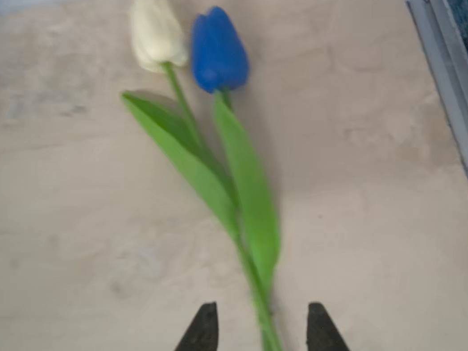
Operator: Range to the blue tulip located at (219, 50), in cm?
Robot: About 16.6 centimetres.
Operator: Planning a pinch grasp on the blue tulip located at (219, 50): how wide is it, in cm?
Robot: About 3.1 centimetres.
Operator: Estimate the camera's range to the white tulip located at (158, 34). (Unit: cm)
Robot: About 17.3 centimetres.
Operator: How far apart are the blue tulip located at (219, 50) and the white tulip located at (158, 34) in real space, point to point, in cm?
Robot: About 3.8 centimetres.
